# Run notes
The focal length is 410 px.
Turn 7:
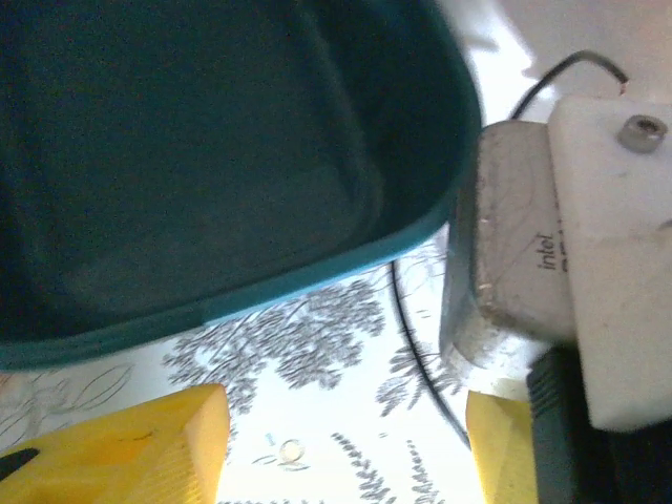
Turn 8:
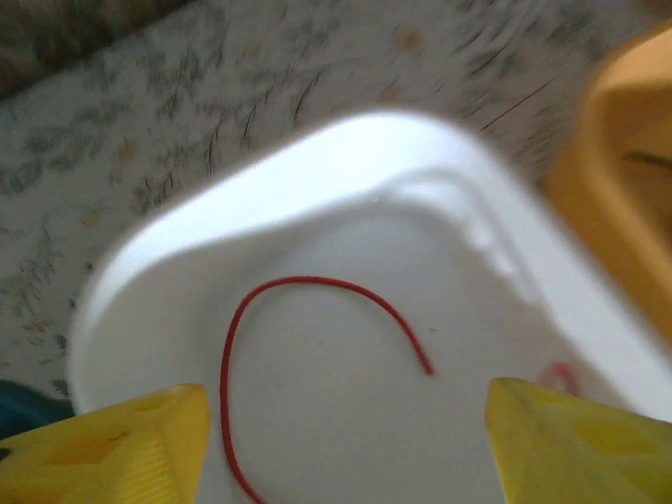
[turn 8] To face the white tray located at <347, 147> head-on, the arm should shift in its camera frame up.
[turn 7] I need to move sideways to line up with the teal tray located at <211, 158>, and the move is 5.4 centimeters left.
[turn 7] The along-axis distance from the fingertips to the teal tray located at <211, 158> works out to 9.7 centimeters.
